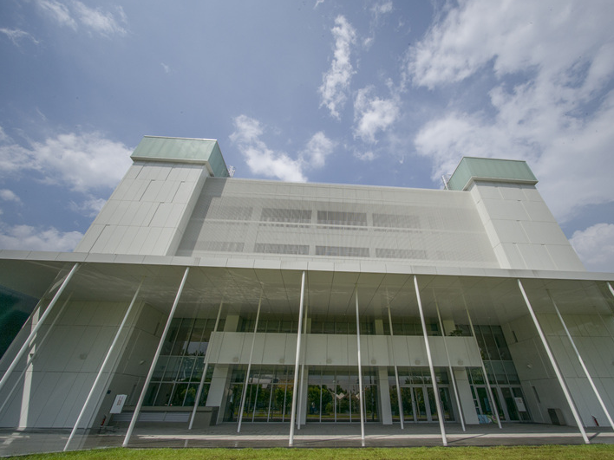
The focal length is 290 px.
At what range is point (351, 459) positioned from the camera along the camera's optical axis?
6.91 meters

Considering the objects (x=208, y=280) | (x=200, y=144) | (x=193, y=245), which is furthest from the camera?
(x=200, y=144)

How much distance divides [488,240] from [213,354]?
746 inches

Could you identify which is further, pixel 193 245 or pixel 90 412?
pixel 193 245

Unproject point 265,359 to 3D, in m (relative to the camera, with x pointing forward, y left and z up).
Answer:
(15.67, 2.06, -7.16)

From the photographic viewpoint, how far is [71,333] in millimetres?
15735

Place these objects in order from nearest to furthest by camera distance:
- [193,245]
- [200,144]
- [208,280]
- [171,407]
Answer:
[208,280], [171,407], [193,245], [200,144]

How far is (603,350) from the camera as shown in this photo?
14.2m

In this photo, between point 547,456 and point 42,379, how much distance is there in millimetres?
20285

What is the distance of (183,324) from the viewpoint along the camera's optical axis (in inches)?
751

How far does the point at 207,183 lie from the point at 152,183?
3.56m

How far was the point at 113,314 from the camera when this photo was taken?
16.2 metres

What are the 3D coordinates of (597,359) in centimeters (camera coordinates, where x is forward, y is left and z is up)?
(1402, -1620, -724)

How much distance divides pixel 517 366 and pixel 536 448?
11779 mm

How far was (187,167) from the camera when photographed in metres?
21.9

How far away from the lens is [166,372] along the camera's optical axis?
17597mm

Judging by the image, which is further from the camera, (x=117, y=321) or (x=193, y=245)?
(x=193, y=245)

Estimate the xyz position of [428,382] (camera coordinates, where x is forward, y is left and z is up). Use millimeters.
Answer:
(16147, -7401, -9211)

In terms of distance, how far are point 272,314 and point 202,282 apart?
20.4 ft

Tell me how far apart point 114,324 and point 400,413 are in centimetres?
1586

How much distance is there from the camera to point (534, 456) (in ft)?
21.5

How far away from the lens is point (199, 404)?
52.9 ft
